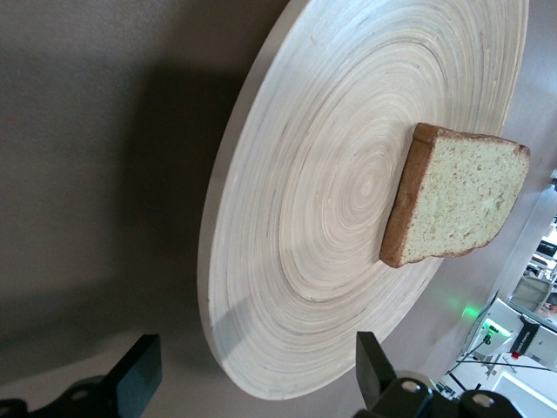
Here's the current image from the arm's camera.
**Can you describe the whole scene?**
A round, pale wooden plate with a pattern of fine rings rests on a grey-brown surface, holding a slice of bread with a brown crust. Dark gripper parts reach in from the bottom edge, and a dark shadow falls on the surface beside the plate. Off to the right, the background holds some white equipment, cables and a green light.

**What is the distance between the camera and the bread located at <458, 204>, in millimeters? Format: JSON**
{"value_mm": 281}

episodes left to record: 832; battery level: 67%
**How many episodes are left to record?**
There are 832 episodes left to record.

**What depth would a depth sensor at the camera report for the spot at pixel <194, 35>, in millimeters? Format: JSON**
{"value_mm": 125}

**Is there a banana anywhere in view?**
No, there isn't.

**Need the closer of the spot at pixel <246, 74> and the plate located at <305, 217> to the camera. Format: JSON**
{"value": "spot at pixel <246, 74>"}

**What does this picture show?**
A slice of bread sits on a round, light wooden plate, with dark gripper fingers at the edge of the view.

